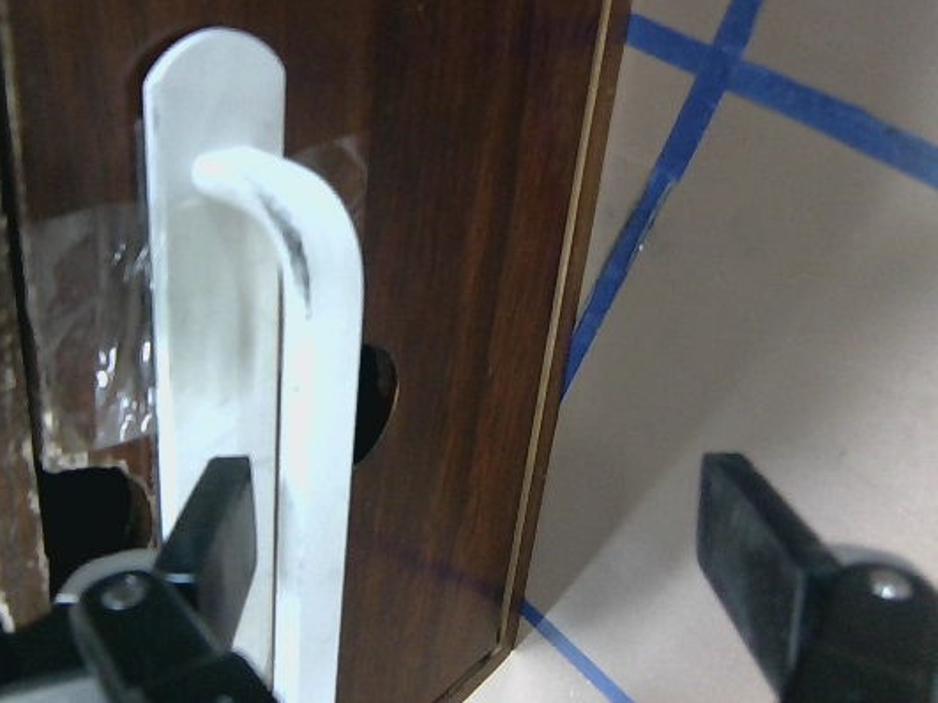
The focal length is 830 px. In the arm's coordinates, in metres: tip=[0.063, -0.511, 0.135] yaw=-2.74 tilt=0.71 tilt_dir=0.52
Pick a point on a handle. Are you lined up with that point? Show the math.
Handle: pixel (315, 387)
Spot straight below the gripper: (740, 305)
Gap right in the picture ≈ -0.015 m
Gap up in the picture ≈ 0.024 m (as if seen from straight overhead; perspective puts the point's pixel below the landing spot)
Picture right, in the arm's axes = (cos(yaw), sin(yaw)) = (cos(-2.74), sin(-2.74)) = (-0.920, -0.391)
Picture up, in the arm's axes = (-sin(yaw), cos(yaw)) = (0.391, -0.920)
Move = gap right × picture right + gap up × picture up = -0.015 × (-0.920, -0.391) + 0.024 × (0.391, -0.920) = (0.023, -0.016) m
New position = tip + move = (0.063, -0.511) + (0.023, -0.016) = (0.086, -0.527) m
Length of the move = √(0.023² + (-0.016)²) = 0.028 m
Lined up (within 0.02 m)? 0.028 ≥ 0.02, so no
